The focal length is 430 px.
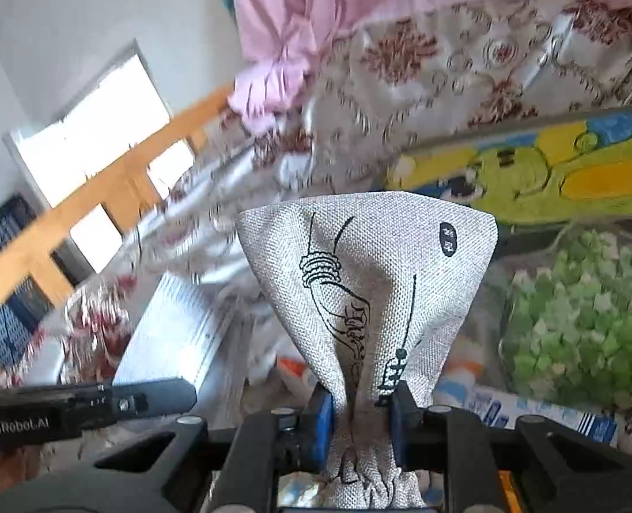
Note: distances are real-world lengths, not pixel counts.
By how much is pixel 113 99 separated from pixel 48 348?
5.495 ft

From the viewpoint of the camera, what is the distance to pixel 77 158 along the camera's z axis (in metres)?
2.063

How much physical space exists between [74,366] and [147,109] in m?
1.539

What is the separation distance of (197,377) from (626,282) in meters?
0.359

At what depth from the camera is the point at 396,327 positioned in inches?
4.66

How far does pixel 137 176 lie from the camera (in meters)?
0.757

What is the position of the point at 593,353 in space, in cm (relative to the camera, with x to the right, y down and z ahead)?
(15.9, 5.4, 20.4)

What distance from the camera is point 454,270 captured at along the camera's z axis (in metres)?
0.125

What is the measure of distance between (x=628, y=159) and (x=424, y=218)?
0.407 meters

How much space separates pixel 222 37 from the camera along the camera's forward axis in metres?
1.335

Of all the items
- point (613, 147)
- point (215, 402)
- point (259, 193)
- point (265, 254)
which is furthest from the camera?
point (259, 193)

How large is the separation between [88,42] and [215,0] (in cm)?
76.7

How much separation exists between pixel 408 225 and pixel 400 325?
3.0 centimetres

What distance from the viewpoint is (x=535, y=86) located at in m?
0.527

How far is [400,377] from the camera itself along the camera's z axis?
12.0 cm

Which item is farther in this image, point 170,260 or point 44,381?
point 170,260

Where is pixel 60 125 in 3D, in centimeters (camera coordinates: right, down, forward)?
(-143.4, -74.7, 199.3)

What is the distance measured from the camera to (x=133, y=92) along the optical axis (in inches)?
65.76

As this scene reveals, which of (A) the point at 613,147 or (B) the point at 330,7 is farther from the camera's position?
(B) the point at 330,7

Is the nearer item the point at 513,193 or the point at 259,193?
the point at 513,193

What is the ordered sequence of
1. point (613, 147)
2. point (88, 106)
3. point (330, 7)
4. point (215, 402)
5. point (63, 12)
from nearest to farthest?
point (215, 402) → point (613, 147) → point (330, 7) → point (63, 12) → point (88, 106)

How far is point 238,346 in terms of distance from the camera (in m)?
0.351

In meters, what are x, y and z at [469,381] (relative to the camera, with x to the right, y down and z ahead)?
(0.095, 0.077, 0.245)
